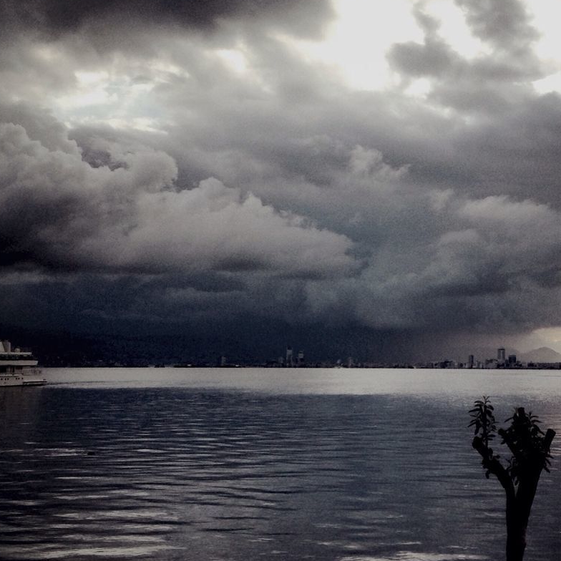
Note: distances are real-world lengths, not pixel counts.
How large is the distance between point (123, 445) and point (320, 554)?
50908 millimetres

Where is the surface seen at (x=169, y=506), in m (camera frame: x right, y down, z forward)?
(-6.80, 14.10, 43.07)

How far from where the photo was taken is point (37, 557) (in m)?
32.0

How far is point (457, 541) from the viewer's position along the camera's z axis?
33434 millimetres

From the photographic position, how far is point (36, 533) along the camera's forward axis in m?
36.6

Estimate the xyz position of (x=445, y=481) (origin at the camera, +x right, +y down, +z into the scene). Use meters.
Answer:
(12.82, 15.72, 52.11)

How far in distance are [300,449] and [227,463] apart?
13523 millimetres

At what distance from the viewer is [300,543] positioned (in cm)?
3345

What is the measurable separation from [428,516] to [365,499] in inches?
256

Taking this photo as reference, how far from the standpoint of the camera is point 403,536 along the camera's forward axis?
34.7 metres

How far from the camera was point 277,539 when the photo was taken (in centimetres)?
3428

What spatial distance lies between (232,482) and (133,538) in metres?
17.7

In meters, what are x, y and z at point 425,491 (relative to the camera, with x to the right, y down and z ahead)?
(10.35, 15.11, 48.00)

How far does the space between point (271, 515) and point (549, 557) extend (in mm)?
16206

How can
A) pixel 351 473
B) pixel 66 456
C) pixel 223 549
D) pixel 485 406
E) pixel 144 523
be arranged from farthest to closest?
1. pixel 66 456
2. pixel 351 473
3. pixel 144 523
4. pixel 223 549
5. pixel 485 406

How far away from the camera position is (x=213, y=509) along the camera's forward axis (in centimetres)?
4206

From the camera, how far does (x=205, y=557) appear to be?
3123cm

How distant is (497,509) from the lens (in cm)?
4126

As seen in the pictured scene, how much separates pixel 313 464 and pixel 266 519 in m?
24.2

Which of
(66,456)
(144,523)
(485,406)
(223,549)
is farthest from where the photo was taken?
(66,456)

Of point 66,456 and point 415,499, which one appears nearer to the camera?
point 415,499

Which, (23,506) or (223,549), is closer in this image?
(223,549)

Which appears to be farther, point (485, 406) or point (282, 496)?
point (282, 496)
